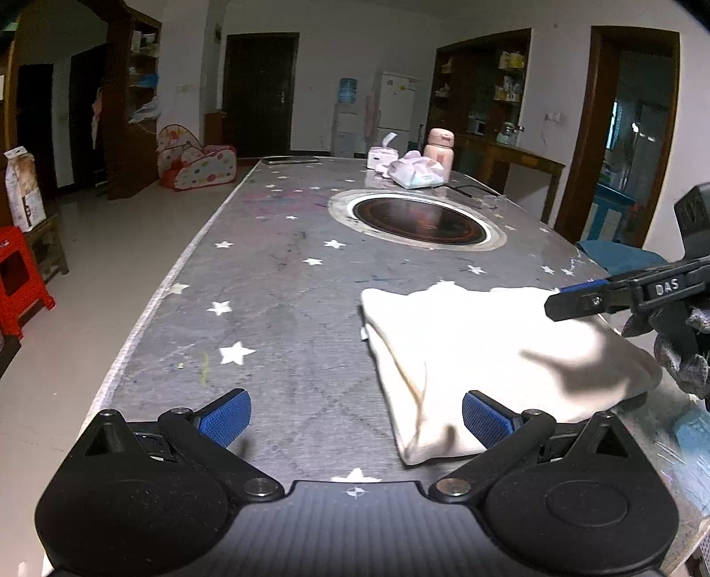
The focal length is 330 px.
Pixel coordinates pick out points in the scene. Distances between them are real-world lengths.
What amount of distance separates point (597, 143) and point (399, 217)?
96.61 inches

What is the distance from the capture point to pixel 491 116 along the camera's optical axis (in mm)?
3009

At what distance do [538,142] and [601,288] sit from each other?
116.47 inches

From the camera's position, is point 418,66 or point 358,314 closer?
point 358,314

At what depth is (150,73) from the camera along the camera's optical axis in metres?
2.490

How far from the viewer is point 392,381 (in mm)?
214

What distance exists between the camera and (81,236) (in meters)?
1.932

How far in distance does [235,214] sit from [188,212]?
7.653 feet

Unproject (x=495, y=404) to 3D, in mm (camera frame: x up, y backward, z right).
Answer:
(-35, -115, 53)

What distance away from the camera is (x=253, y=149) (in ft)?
13.752

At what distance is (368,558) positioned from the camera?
0.137 feet

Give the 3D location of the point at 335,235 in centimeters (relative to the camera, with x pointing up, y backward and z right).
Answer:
(10.5, -44.0, -3.0)

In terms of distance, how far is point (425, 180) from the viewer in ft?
2.356

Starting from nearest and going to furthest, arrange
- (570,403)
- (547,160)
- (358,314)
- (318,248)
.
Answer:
(570,403) < (358,314) < (318,248) < (547,160)

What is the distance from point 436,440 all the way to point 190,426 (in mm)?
133

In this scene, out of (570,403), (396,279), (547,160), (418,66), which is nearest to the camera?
(570,403)

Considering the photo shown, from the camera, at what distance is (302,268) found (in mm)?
350

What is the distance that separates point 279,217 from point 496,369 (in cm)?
38.6

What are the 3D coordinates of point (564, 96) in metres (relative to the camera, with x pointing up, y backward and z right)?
(1.748, -1.840, 1.682)

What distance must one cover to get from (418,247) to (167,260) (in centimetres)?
176.0

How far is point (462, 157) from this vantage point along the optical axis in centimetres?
355.5

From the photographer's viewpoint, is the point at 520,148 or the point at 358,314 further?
the point at 520,148

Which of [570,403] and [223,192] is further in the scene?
[223,192]
